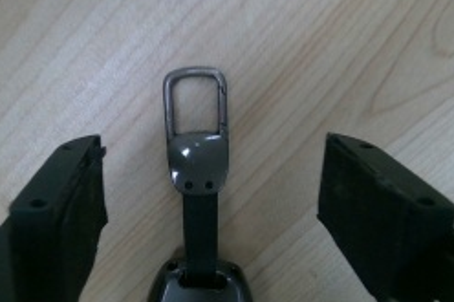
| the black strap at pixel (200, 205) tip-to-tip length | 30 mm. |
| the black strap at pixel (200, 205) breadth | 11 mm. |
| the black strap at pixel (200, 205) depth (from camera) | 135 mm. |
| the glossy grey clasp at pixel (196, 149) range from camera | 132 mm. |
